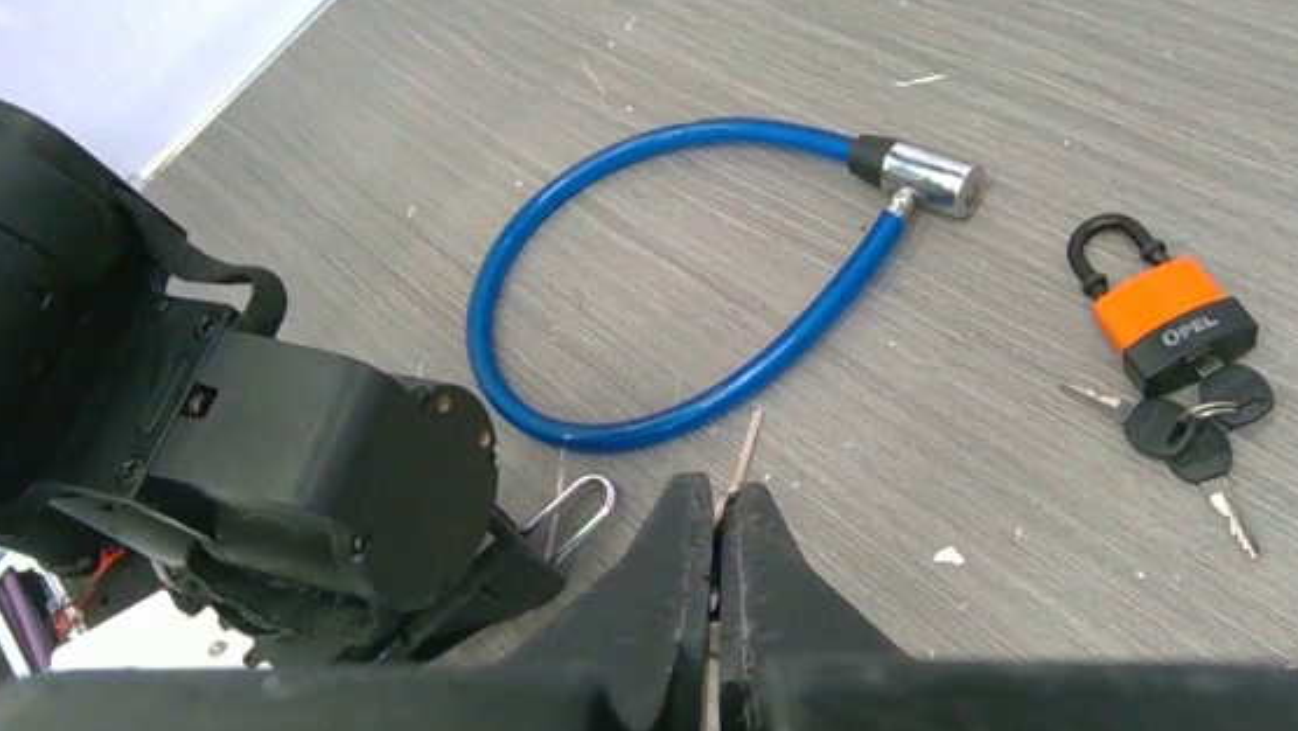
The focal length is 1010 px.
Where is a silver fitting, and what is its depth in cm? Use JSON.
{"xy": [930, 173], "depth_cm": 43.7}
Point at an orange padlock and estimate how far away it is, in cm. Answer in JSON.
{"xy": [1177, 325], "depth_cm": 36.9}
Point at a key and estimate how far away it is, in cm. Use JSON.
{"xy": [1203, 461], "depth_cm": 36.1}
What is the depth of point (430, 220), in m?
0.565
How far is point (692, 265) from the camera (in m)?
0.488
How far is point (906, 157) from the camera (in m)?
0.445
